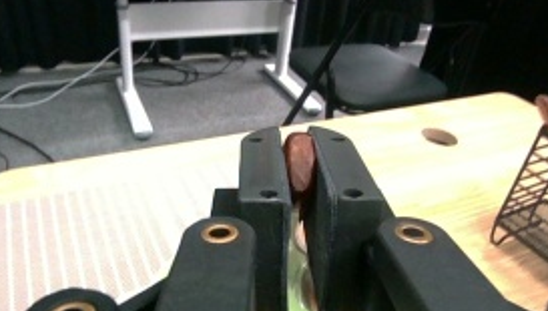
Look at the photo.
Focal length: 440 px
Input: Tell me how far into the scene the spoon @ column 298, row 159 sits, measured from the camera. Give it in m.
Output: About 0.097 m
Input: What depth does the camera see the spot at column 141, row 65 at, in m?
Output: About 2.065 m
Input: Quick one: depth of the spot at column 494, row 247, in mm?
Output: About 433 mm
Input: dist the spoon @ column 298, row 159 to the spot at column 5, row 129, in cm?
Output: About 172.9 cm
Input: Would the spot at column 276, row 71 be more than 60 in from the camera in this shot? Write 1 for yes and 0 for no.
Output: 1
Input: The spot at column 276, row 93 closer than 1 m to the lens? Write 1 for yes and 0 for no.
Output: 0
